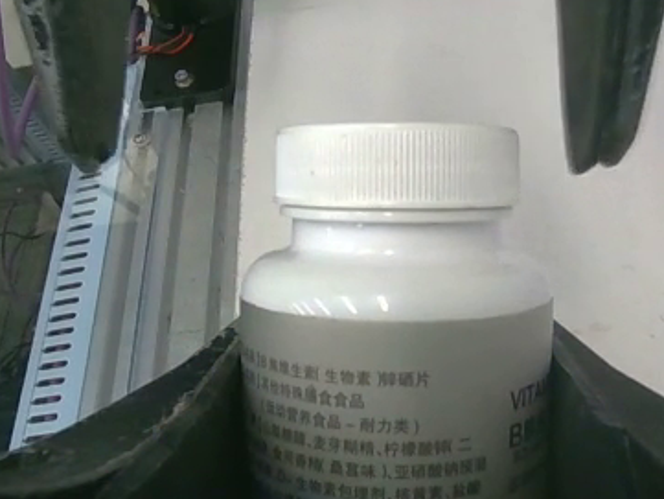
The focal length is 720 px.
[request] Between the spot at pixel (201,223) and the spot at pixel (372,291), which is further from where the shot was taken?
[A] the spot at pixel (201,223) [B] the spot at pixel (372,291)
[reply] [A] the spot at pixel (201,223)
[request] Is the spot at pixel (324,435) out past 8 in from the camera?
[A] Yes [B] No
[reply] [B] No
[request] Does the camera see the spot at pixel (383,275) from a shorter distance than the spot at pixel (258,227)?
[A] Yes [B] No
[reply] [A] Yes
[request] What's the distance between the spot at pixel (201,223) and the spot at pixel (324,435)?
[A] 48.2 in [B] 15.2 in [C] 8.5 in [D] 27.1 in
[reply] [B] 15.2 in
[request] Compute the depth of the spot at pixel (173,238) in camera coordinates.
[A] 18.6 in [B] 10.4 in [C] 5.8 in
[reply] [A] 18.6 in
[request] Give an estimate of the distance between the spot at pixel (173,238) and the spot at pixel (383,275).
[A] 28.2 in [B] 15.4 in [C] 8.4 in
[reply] [B] 15.4 in
